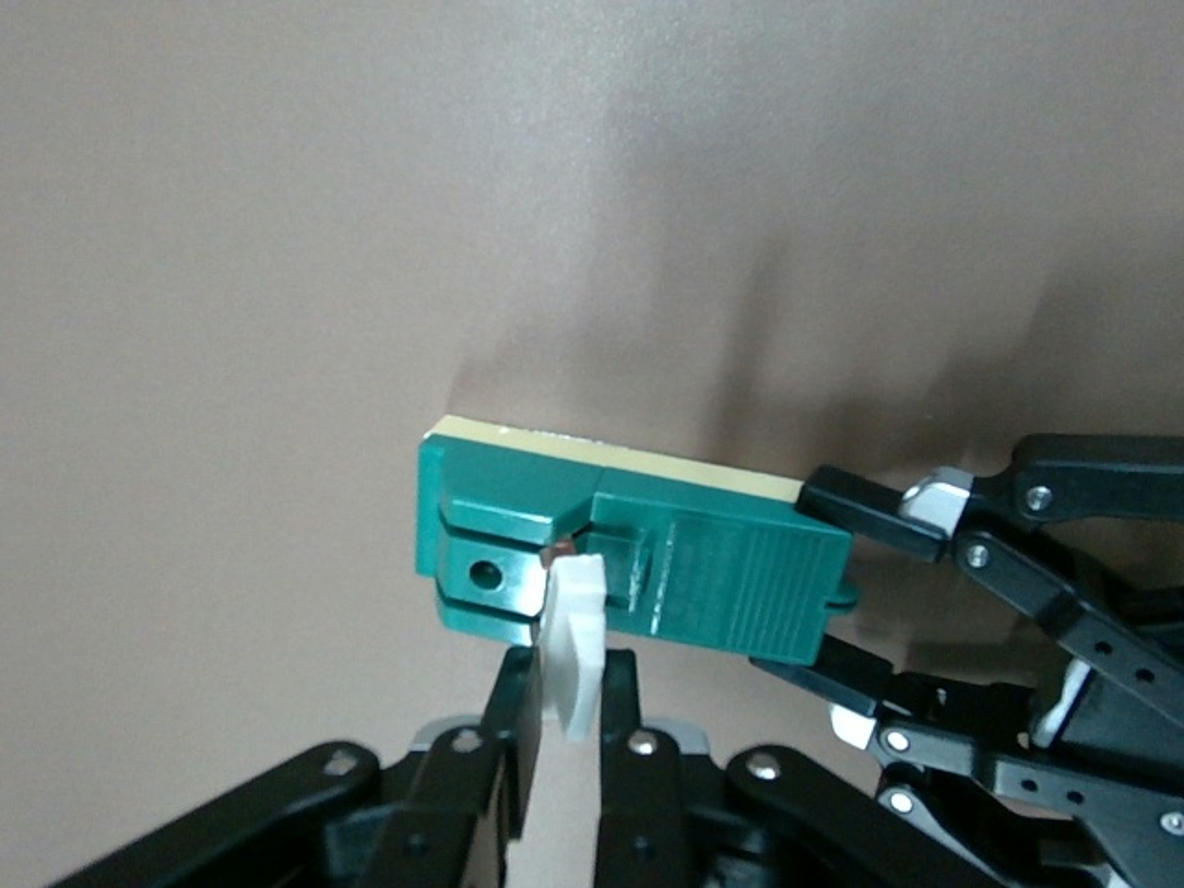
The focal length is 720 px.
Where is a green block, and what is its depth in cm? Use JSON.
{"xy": [713, 559], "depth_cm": 18.3}
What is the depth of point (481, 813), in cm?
10.4
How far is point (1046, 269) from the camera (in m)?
0.173
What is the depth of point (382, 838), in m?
0.089
